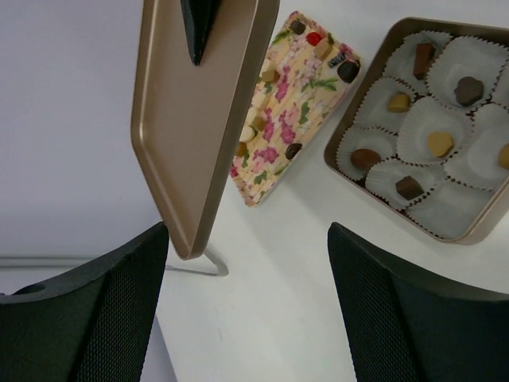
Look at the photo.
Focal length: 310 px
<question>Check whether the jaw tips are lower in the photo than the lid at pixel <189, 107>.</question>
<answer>Yes.</answer>
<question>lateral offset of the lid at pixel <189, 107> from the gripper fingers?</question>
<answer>I'd say 0.042m to the left.</answer>
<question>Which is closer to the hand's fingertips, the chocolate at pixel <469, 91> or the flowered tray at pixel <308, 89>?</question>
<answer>Nearer: the chocolate</answer>
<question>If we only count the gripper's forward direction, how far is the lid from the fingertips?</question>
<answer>0.106m ahead.</answer>
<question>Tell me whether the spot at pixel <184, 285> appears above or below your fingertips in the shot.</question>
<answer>The spot at pixel <184, 285> appears below the fingertips in the shot.</answer>
